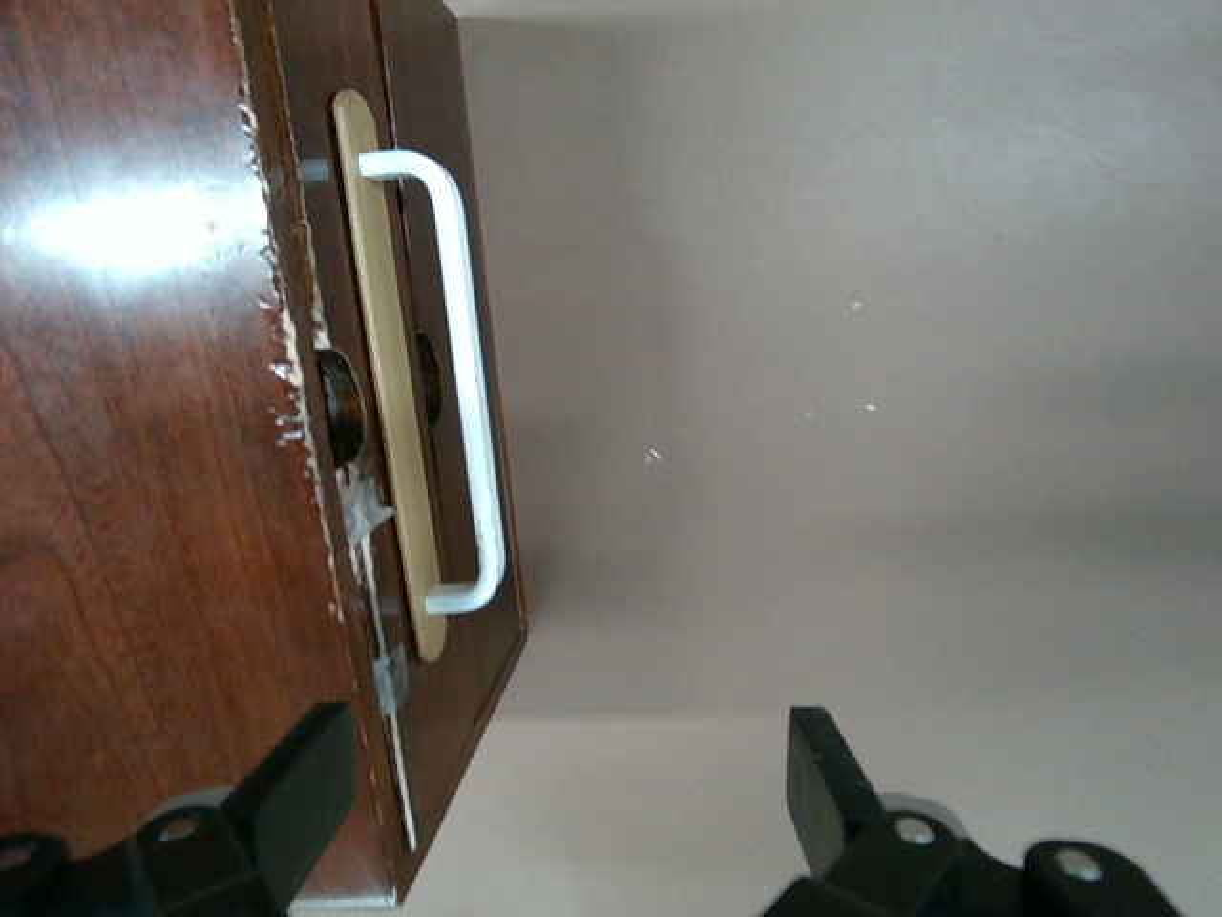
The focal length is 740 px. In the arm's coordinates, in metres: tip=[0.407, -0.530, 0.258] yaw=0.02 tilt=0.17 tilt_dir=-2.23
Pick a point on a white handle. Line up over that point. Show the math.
White handle: pixel (388, 163)
Where the gripper would land: (647, 474)
Gap right in the image ≈ -0.073 m
Gap up in the image ≈ 0.142 m
Image right, in the arm's axes = (cos(yaw), sin(yaw)) = (cos(0.02), sin(0.02)) = (1.000, 0.020)
Image up, in the arm's axes = (-sin(yaw), cos(yaw)) = (-0.020, 1.000)
Move = gap right * image right + gap up * image up = -0.073 * (1.000, 0.020) + 0.142 * (-0.020, 1.000) = (-0.076, 0.141) m
Goal = tip + move = (0.407, -0.530) + (-0.076, 0.141) = (0.331, -0.389) m
Length of the move = sqrt((-0.076)^2 + 0.141^2) = 0.160 m
Lined up already (within 0.02 m)? 0.160 >= 0.02, so no
